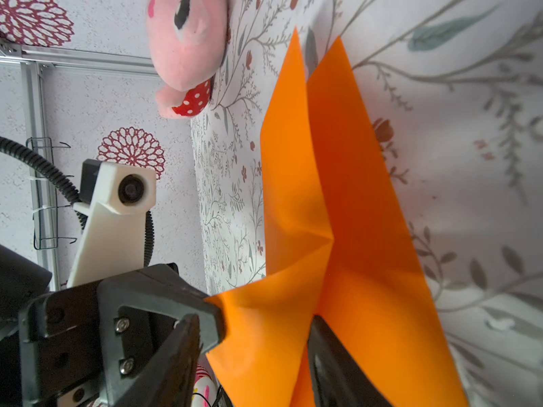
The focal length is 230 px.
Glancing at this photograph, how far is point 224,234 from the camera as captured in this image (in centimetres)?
37.4

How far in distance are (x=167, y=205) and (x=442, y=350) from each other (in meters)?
0.67

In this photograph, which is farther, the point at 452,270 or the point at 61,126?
the point at 61,126

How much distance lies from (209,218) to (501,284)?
1.468ft

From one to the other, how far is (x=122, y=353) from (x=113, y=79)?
70.7 centimetres

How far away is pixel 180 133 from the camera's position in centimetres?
66.0

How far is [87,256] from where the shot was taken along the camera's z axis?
13.3 cm

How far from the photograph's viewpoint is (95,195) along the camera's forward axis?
0.14 m

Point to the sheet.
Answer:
[345,176]

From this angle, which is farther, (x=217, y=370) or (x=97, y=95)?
(x=97, y=95)

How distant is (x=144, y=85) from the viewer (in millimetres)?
620

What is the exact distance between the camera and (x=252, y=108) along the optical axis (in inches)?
8.55

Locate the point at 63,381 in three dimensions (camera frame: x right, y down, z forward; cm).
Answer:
(-11.2, 9.0, 11.5)

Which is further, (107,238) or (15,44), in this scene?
(15,44)

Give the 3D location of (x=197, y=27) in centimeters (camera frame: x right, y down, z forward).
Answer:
(-7.1, -15.6, 20.8)

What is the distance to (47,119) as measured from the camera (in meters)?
0.52

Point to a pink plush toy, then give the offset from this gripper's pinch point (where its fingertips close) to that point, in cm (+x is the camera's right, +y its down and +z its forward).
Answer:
(186, 46), offset (-7.8, -19.9, 12.8)

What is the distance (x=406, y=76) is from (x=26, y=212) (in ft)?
2.46

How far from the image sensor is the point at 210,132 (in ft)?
1.29
